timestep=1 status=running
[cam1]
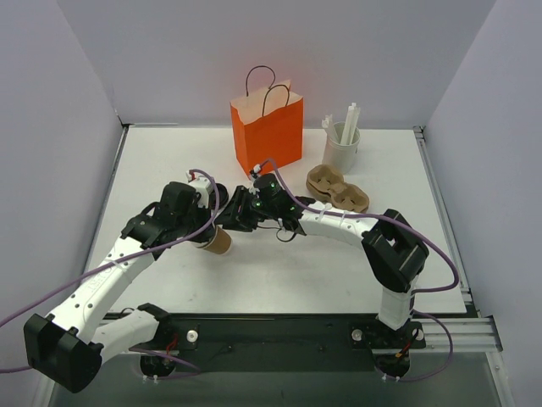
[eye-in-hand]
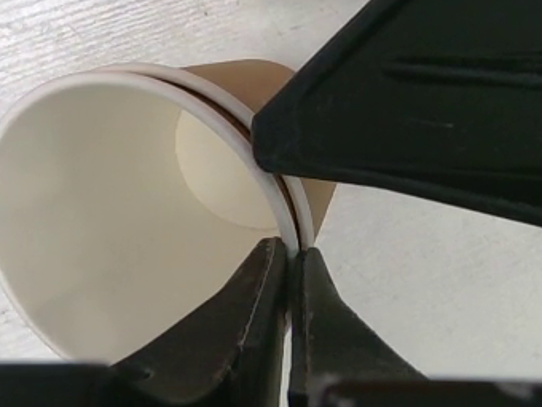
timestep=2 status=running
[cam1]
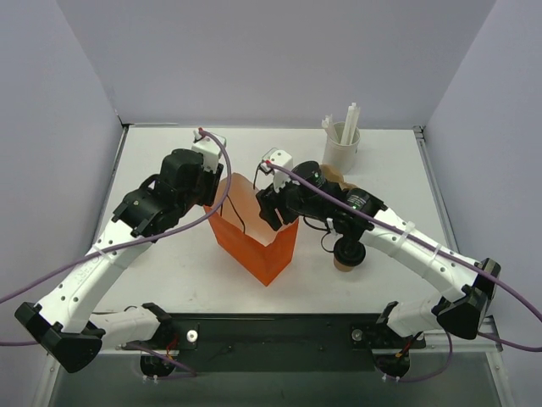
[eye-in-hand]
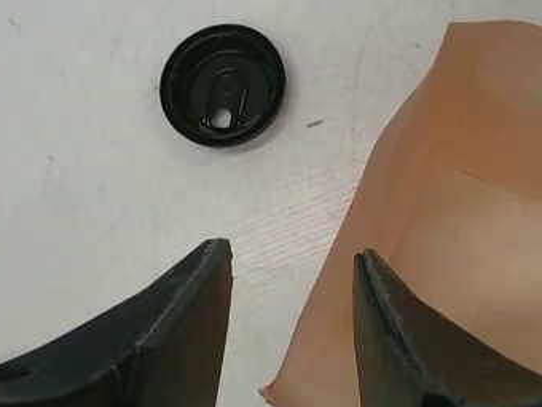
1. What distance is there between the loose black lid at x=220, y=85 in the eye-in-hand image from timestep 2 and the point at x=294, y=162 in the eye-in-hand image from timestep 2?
0.077 m
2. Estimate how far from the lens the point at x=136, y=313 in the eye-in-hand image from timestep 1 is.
0.188 m
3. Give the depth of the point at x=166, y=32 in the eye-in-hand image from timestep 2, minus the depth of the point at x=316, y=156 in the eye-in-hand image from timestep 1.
0.350 m
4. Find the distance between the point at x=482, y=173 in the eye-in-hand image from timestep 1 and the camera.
0.110 m
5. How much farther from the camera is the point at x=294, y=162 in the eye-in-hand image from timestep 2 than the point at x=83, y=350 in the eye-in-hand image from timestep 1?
0.266 m
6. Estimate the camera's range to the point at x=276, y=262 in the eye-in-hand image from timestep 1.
0.127 m
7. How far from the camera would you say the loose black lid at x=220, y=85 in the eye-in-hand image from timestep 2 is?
0.454 m
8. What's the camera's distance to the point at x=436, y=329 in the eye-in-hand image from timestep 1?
0.325 m
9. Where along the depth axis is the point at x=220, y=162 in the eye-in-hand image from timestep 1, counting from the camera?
0.214 m
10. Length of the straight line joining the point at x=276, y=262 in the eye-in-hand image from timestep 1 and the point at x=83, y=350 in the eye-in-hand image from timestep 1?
0.077 m
